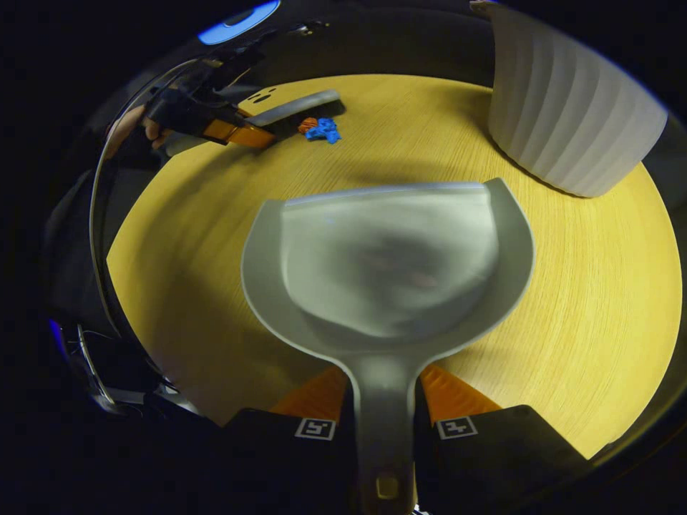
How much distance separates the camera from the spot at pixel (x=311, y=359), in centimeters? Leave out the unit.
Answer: 14.9
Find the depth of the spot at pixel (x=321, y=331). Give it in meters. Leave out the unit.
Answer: 0.149
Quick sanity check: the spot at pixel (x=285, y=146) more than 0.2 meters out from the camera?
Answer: Yes
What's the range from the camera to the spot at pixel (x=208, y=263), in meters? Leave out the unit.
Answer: 0.224
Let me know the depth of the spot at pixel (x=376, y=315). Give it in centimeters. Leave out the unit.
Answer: 14.7
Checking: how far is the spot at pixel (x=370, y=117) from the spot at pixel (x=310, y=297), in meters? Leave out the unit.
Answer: 0.277
